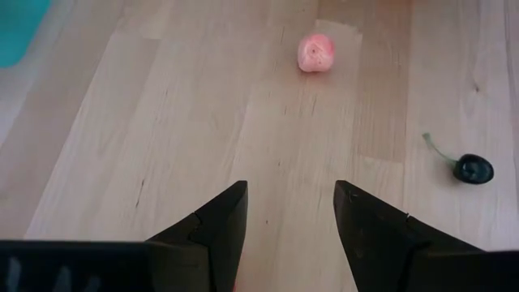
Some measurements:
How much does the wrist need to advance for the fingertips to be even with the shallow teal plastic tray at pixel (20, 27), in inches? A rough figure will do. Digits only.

6

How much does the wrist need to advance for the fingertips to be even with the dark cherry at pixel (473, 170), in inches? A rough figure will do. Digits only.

3

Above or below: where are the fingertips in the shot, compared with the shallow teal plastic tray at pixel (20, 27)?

Below.

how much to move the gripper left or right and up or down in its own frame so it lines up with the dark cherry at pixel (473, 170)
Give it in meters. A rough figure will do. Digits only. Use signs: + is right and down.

(+0.15, +0.03)

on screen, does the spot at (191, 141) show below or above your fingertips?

Above.

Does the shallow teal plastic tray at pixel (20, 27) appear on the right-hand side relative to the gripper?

No.

